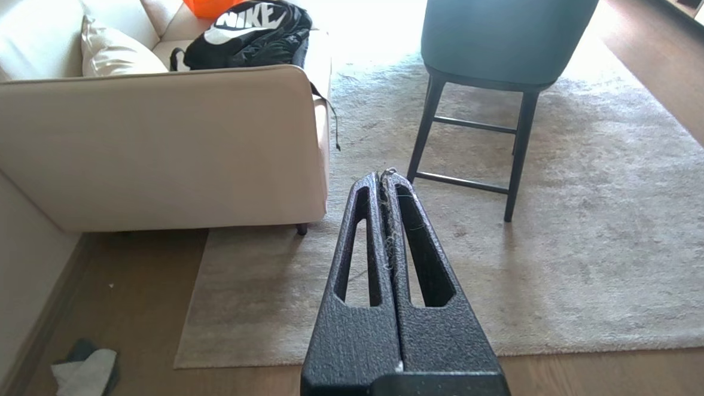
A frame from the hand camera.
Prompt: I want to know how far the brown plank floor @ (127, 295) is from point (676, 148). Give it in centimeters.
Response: 217.3 cm.

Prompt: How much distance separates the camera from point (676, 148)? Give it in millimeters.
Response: 1594 mm.

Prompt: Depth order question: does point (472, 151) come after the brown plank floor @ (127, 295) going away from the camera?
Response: Yes.

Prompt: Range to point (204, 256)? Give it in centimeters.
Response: 131.3 cm.

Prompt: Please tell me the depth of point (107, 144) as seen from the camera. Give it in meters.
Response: 0.953 m.

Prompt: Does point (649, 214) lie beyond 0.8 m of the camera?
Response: Yes.

